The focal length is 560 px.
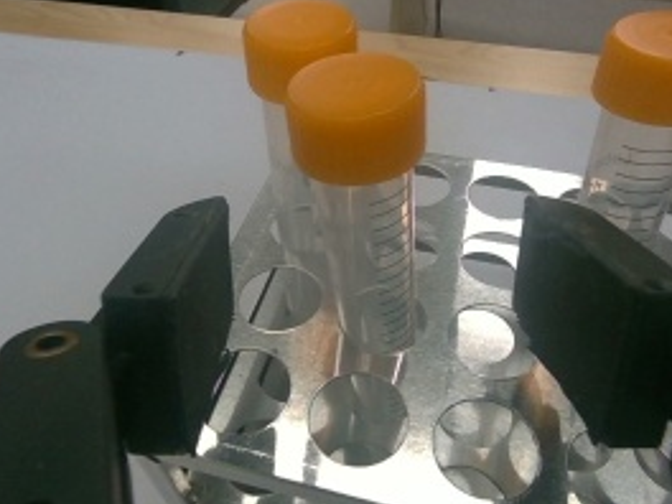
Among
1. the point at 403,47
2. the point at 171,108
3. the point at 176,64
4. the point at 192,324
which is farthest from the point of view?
the point at 403,47

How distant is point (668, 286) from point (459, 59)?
0.354m

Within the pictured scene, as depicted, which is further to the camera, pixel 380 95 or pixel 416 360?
pixel 416 360

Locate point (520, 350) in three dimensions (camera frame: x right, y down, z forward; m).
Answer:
(0.037, 0.020, 0.112)

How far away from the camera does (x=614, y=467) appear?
95 millimetres

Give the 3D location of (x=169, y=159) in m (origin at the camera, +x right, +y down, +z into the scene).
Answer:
(-0.085, -0.048, 0.283)

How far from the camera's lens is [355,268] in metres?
0.097

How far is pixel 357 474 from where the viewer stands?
0.096 m

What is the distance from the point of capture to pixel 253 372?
4.42 inches

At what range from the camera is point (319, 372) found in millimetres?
110

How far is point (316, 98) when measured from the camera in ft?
0.255

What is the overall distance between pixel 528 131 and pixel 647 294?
244 millimetres

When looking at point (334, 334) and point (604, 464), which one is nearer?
point (604, 464)

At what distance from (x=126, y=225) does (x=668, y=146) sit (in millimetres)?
217

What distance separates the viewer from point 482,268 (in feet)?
0.445

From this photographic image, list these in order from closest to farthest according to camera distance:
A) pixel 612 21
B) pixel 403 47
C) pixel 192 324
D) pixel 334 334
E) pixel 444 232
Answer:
1. pixel 192 324
2. pixel 334 334
3. pixel 444 232
4. pixel 403 47
5. pixel 612 21

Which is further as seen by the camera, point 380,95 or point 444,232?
point 444,232

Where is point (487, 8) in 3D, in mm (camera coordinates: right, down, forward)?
(554, -891, 2008)

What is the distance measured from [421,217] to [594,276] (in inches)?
2.64

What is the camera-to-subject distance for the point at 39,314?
215 millimetres

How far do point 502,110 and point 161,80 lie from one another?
0.204 m

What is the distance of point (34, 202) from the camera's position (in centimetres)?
26.2

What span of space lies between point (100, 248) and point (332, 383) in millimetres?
167
